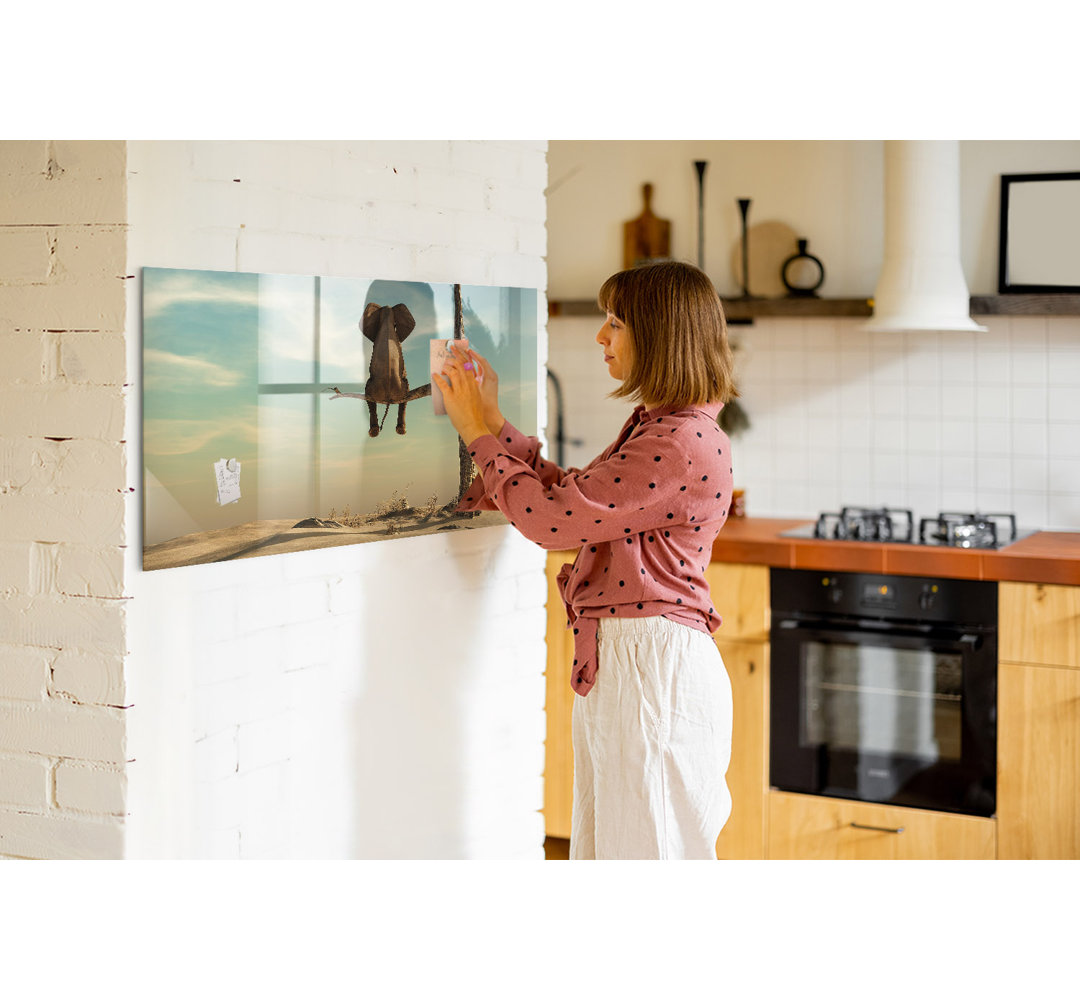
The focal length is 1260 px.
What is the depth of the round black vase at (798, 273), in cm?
382.6
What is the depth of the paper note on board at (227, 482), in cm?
191.7
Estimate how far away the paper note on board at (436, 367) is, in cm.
219.9
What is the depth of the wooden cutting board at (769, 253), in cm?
387.7
